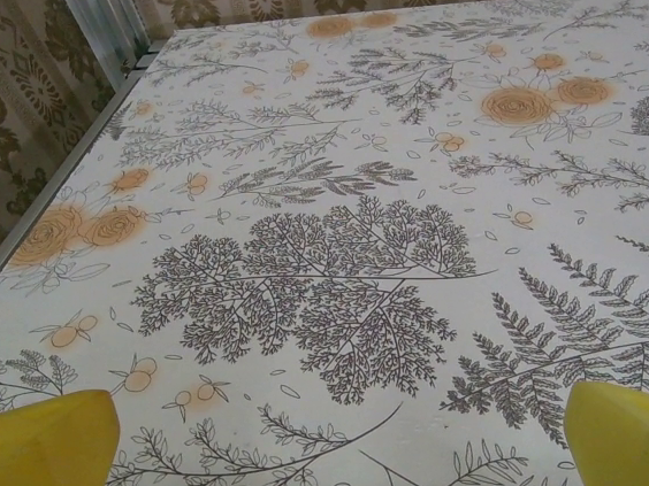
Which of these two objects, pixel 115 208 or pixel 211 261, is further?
pixel 115 208

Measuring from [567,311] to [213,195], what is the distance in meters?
0.183

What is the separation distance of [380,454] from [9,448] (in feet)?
0.367

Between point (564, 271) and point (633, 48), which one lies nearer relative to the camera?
point (564, 271)

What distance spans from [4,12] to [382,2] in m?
0.301

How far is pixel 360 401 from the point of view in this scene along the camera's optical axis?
0.532 ft

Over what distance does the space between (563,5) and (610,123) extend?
6.18 inches

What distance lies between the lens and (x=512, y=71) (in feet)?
0.951

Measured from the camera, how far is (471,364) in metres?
0.165

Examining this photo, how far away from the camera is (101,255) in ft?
0.765

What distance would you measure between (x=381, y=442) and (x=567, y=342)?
79 mm

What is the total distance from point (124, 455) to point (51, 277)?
0.111 m

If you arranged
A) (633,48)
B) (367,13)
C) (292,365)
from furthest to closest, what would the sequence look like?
(367,13) → (633,48) → (292,365)

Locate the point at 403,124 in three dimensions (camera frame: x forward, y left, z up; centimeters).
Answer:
(26.9, -4.7, 7.1)

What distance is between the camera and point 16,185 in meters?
0.340

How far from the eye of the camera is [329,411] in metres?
0.161

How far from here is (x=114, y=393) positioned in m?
0.179

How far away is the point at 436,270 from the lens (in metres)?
0.195

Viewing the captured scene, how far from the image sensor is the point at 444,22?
350 millimetres

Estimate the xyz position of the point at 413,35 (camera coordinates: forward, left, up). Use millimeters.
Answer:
(342, -69, 160)

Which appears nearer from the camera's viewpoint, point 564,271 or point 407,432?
point 407,432

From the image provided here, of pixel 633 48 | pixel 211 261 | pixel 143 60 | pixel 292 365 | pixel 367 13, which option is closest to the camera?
pixel 292 365

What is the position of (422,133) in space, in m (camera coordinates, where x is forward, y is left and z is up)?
(0.260, -0.057, 0.064)
